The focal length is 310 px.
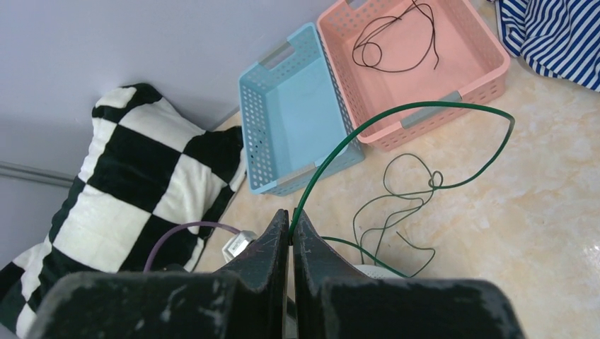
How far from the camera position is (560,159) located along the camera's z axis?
1.231 ft

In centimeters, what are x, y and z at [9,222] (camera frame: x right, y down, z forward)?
(-74.1, 13.1, 77.1)

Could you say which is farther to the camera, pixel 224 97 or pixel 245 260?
pixel 224 97

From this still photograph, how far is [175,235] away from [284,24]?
0.522m

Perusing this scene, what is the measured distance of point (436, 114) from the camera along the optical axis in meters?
0.430

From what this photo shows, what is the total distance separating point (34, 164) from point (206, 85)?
1.796 feet

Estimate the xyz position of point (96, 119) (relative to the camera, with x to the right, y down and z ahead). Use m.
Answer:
(-0.478, -0.122, 0.711)

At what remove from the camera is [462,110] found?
445 mm

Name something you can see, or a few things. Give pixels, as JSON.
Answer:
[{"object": "cable", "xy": [439, 103]}]

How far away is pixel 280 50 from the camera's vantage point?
630 mm

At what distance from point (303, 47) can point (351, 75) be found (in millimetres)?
127

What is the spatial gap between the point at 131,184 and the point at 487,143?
2.143 feet

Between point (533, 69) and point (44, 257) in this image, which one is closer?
point (533, 69)

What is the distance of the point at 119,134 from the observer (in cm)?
65.2

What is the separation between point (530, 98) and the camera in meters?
0.411

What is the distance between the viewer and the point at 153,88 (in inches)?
28.08

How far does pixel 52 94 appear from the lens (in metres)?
0.667

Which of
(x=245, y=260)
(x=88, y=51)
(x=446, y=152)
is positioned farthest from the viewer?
(x=88, y=51)
